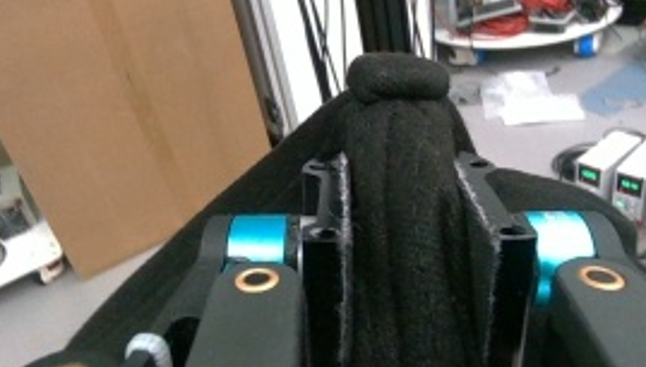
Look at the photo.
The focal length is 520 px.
the cap seen at (397, 80) range from camera - 0.14 metres
the spot at (298, 61) z distance from camera - 1.60 metres
lens-to-spot at (630, 53) distance - 2.35 metres
deeper object, the spot at (611, 118) vs the spot at (66, 13) - the spot at (611, 118)
estimated depth of the spot at (133, 193) - 1.64 metres
lens-to-spot at (282, 37) distance - 1.54 metres
sensor-to-spot at (34, 190) distance - 1.50 metres
